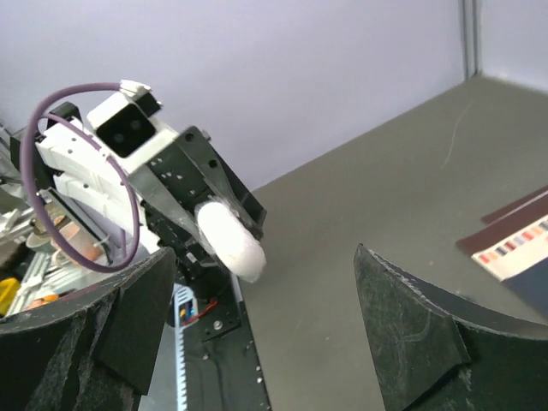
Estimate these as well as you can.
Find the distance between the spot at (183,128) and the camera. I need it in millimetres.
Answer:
749 mm
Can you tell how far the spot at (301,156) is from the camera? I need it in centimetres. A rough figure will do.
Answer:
86 cm
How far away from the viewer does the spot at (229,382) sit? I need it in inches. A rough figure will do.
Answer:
18 in
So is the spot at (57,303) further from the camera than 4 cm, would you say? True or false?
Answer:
true
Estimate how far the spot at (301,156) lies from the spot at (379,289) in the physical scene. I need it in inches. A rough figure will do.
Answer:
30 in
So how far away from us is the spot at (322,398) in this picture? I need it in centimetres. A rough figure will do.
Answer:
41 cm
